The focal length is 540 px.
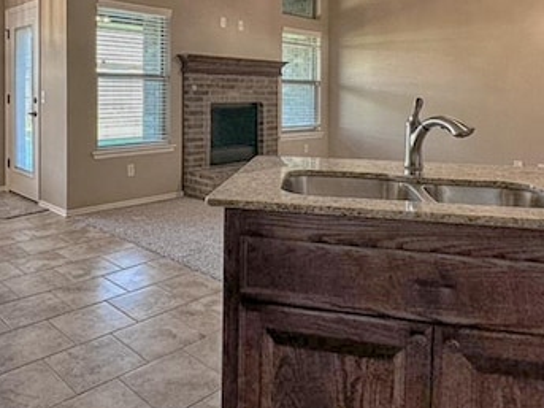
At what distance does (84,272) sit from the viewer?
3616 millimetres

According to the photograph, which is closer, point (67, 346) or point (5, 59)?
point (67, 346)

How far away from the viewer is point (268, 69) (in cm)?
689

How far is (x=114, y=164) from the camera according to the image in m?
5.48

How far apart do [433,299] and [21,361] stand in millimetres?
1914

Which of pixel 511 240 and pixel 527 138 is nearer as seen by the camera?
pixel 511 240

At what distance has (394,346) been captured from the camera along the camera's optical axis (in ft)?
4.69

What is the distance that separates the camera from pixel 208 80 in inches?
245

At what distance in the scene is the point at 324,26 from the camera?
806 centimetres

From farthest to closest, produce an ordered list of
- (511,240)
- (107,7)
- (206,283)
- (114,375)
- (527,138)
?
(527,138) > (107,7) > (206,283) > (114,375) > (511,240)

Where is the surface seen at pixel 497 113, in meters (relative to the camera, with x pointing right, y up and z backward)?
(2.70, 1.12, -6.82)

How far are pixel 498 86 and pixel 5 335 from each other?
6.14 meters

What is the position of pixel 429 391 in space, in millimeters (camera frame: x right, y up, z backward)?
(377, -453, -1433)

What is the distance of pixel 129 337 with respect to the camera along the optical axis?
273cm

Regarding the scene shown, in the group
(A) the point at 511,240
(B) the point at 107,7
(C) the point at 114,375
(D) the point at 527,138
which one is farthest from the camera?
(D) the point at 527,138

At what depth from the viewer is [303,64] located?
26.1 feet

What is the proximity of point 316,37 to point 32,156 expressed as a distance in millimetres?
4467

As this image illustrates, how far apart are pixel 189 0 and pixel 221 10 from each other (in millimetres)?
526

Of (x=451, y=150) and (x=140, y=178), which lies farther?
(x=451, y=150)

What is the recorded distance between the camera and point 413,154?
1938mm

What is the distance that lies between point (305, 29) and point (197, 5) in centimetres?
214

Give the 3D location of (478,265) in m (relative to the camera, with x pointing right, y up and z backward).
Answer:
(0.48, -0.14, -1.36)

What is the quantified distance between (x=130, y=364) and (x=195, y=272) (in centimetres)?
126
